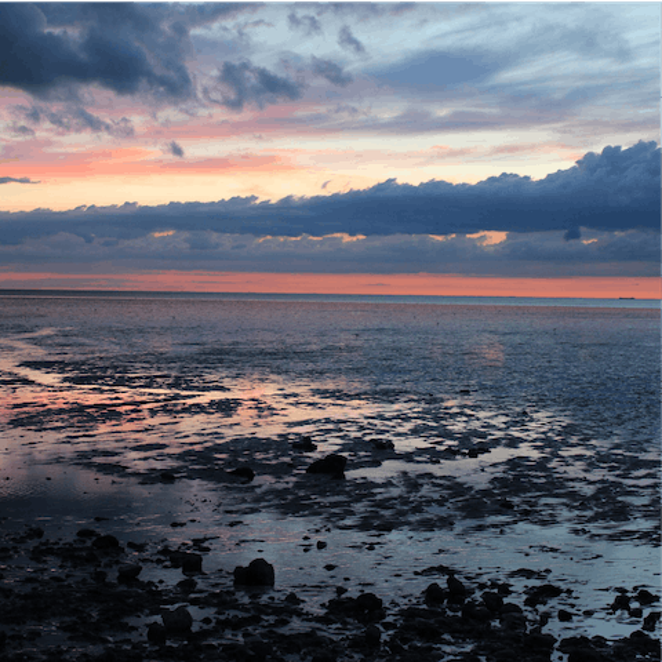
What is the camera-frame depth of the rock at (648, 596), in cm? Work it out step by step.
Edges: (634, 597), (659, 597)
True size across the line of sight ≈ 38.6 cm
Size in the image = 659 - 634 = 25 px
Focal length ≈ 680 px
Distance from the camera = focal length * true size / size in the image = 680 * 38.6 / 25 = 1049.9 cm
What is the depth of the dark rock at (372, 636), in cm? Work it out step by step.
Edges: (372, 624), (372, 647)
True size across the line of sight ≈ 31.7 cm
Size in the image = 647 - 624 = 23 px
Distance from the camera = focal length * true size / size in the image = 680 * 31.7 / 23 = 937.2 cm
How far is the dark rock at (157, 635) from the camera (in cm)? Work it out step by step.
Edges: (156, 622), (156, 645)
True size across the line of sight ≈ 31.2 cm
Size in the image = 645 - 622 = 23 px
Distance from the camera = focal length * true size / size in the image = 680 * 31.2 / 23 = 922.4 cm
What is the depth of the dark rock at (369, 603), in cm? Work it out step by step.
Edges: (355, 602), (382, 602)
True size across the line of sight ≈ 40.8 cm
Size in the image = 382 - 355 = 27 px
Distance from the camera = focal length * true size / size in the image = 680 * 40.8 / 27 = 1027.6 cm
